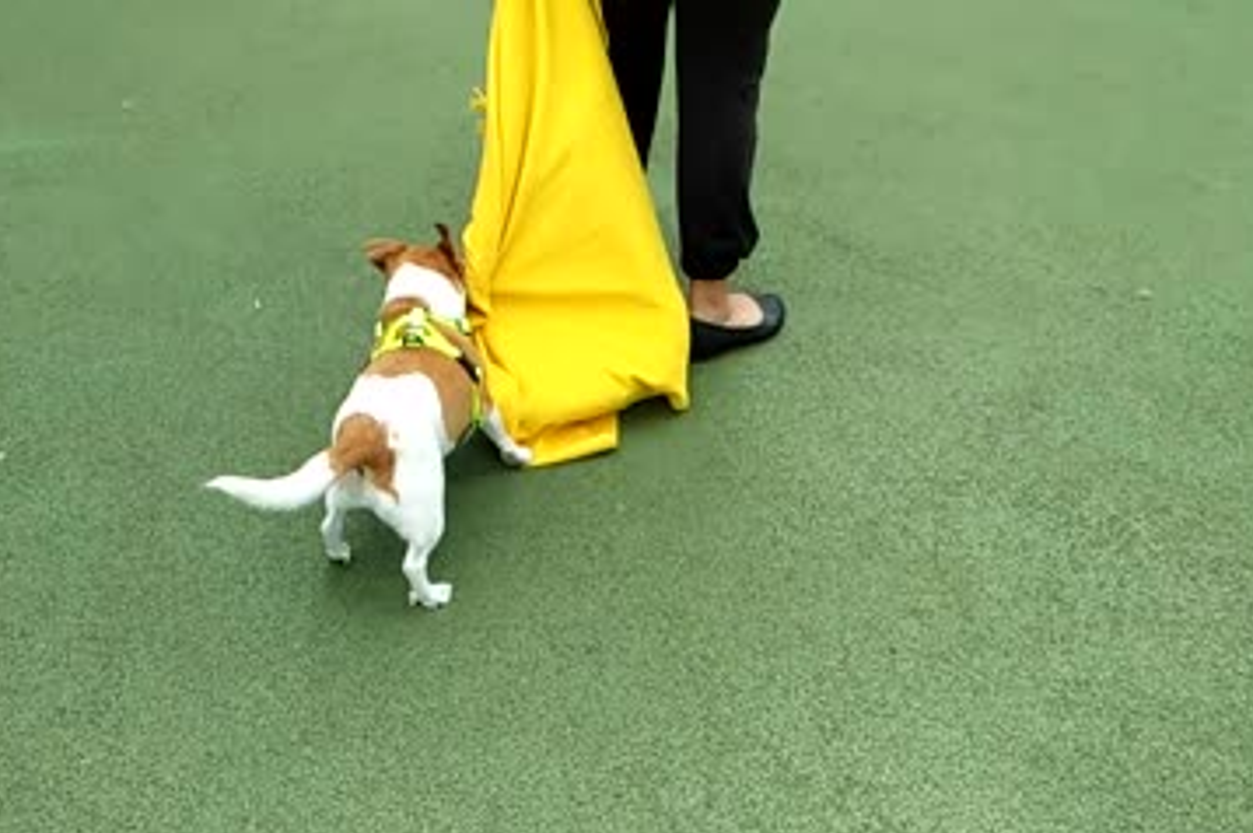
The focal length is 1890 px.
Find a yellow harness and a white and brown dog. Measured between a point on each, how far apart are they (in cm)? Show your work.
Yellow harness: pixel (432, 341), depth ≈ 235.6 cm
White and brown dog: pixel (400, 418), depth ≈ 222.0 cm
Difference across the image ≈ 10.3 cm
Depth difference = 235.6 - 222.0 = 13.6 cm
Distance = sqrt(difference across the image^2 + depth difference^2) = sqrt(10.3^2 + 13.6^2) = 17.1 cm
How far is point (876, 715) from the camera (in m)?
2.217
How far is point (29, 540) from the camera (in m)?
2.480
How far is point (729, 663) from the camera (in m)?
2.281
